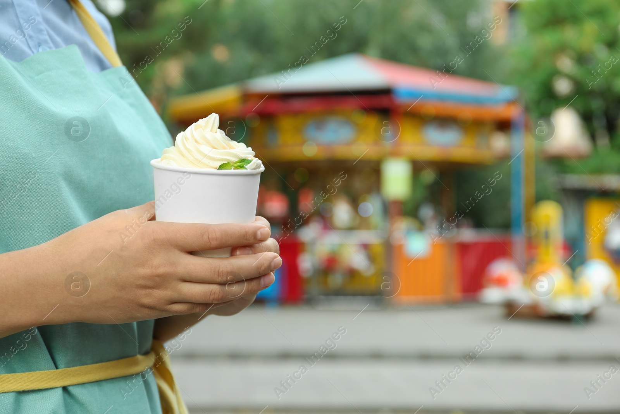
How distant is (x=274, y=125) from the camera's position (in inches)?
510

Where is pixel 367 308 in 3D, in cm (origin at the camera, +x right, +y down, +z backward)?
(114, 201, -1221)

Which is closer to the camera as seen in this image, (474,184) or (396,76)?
(396,76)

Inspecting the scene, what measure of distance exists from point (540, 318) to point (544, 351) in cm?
325

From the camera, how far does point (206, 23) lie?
1673cm

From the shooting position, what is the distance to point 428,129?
12.8 m

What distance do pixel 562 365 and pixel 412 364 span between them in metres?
1.90

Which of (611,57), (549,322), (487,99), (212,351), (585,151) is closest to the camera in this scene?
(212,351)

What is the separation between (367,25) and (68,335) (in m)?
20.8

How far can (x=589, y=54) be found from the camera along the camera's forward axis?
997 inches

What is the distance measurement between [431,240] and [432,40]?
9.56 m

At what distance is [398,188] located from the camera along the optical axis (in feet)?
39.7

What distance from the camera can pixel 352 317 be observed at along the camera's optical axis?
11148mm

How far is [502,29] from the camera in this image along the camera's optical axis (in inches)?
1451

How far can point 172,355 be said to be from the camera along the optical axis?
7.67 metres

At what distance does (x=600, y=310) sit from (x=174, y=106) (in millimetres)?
10377

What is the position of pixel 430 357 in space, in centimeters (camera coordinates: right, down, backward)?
(151, 188, -775)

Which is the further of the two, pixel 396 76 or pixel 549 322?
pixel 396 76

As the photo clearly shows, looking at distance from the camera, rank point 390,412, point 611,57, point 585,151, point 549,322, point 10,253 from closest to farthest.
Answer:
point 10,253 → point 390,412 → point 549,322 → point 585,151 → point 611,57

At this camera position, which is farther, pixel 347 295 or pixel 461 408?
pixel 347 295

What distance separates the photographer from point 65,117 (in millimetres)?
1155

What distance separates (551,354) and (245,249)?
7785mm

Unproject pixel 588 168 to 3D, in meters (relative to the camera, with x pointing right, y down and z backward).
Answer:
(11.16, -1.54, -24.80)
